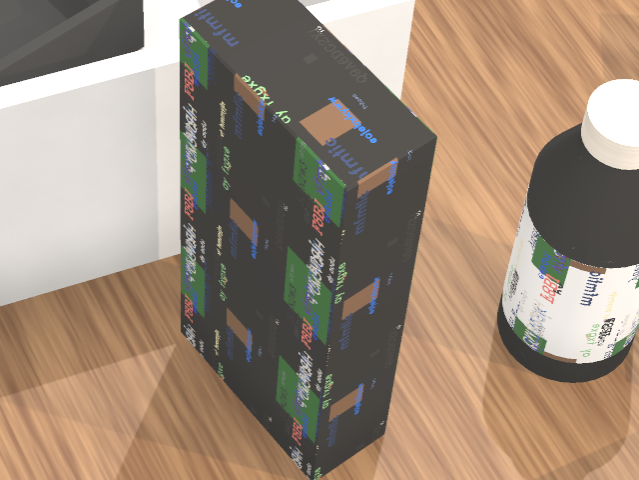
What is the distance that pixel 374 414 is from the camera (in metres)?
0.691

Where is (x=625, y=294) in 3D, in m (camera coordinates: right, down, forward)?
(0.113, 0.020, 0.683)

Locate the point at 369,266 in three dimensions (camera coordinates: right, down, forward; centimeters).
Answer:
(1.6, 0.9, 59.5)

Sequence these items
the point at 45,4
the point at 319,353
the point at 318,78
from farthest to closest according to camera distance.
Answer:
the point at 45,4
the point at 319,353
the point at 318,78

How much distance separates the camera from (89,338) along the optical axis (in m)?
0.730

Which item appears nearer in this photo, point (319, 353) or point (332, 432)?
point (319, 353)

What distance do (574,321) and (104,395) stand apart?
0.601 feet

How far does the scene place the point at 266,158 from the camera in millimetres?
583

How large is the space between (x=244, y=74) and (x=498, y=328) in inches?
8.49

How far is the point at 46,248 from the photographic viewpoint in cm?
71.7

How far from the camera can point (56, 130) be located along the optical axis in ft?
2.174

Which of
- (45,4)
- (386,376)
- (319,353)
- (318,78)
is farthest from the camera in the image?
(45,4)

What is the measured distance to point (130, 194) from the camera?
711 millimetres

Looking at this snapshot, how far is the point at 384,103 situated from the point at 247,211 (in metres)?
0.074

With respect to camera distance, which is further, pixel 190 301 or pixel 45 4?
pixel 45 4

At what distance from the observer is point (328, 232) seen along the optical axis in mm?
573

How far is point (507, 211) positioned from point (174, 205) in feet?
0.479

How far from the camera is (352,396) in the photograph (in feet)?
2.177

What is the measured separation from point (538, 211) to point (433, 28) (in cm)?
19.1

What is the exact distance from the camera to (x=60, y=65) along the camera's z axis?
779mm

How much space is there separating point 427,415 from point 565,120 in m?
0.164

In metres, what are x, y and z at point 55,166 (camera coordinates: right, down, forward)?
(-0.097, -0.027, 0.679)

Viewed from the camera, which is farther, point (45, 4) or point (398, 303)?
point (45, 4)
